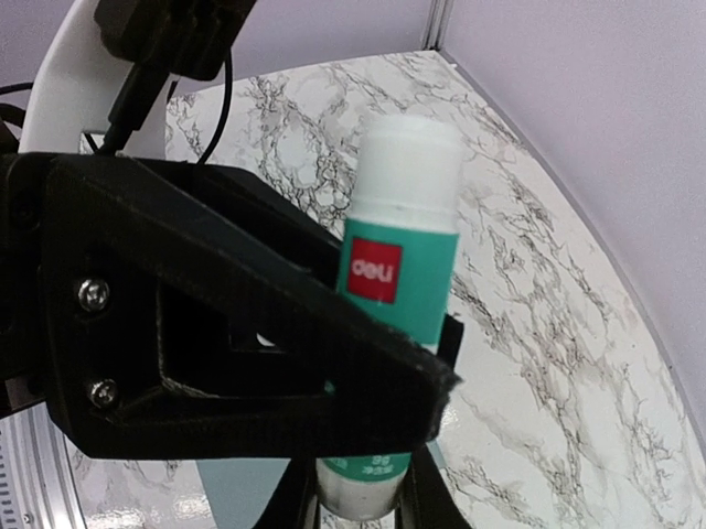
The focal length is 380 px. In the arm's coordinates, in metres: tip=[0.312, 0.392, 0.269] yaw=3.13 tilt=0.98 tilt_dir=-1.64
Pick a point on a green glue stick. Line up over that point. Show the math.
Green glue stick: at (400, 239)
Where the gripper would land: (348, 454)
Error right in the picture ≈ 0.003 m
Error up in the picture ≈ 0.029 m
Picture right, in the arm's axes = (cos(yaw), sin(yaw)) = (cos(3.13), sin(3.13)) = (-1.000, 0.012)
Picture up, in the arm's axes = (-sin(yaw), cos(yaw)) = (-0.012, -1.000)
Move = error right × picture right + error up × picture up = 0.003 × (-1.000, 0.012) + 0.029 × (-0.012, -1.000) = (-0.003, -0.029) m
New position = tip + move = (0.312, 0.392) + (-0.003, -0.029) = (0.309, 0.363) m
Distance to move = √((-0.003)² + (-0.029)²) = 0.029 m
Lined up before moving (within 0.02 m)? 0.029 ≥ 0.02, so no
